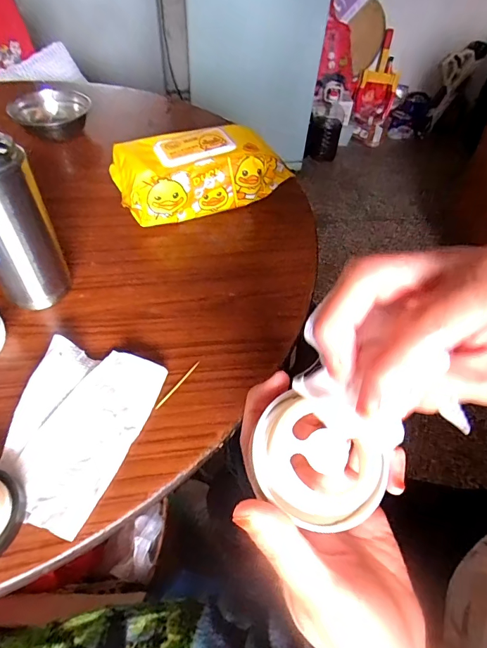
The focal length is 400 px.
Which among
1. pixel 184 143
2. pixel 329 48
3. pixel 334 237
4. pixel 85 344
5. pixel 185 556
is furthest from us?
pixel 329 48

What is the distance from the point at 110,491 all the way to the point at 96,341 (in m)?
0.148

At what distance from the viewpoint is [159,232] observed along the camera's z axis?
1.643 feet

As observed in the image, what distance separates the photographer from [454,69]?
6.707 ft

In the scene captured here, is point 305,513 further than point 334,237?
No

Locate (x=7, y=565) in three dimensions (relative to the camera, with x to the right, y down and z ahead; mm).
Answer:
(-157, 161, 265)

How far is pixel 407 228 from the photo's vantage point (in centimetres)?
169.3

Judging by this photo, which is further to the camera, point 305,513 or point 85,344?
point 85,344

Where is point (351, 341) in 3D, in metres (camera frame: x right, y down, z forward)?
(0.047, 0.007, 0.174)

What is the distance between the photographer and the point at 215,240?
501mm

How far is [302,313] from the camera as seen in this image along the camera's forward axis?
16.72 inches

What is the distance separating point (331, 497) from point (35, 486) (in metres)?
0.229

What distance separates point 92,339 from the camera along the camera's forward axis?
390 millimetres

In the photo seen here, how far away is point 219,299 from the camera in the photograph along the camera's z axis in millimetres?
434

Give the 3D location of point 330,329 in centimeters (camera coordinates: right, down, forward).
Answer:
(3.8, 0.2, 17.3)

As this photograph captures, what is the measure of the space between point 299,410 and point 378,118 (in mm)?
2406

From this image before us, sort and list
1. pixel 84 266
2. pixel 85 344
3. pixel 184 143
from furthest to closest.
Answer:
pixel 184 143
pixel 84 266
pixel 85 344

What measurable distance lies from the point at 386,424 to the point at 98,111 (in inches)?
29.75

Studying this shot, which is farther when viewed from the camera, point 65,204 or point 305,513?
point 65,204

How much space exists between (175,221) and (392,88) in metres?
2.191

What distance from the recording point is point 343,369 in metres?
0.175

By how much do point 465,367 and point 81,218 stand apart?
476mm

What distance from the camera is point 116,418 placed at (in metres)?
0.333
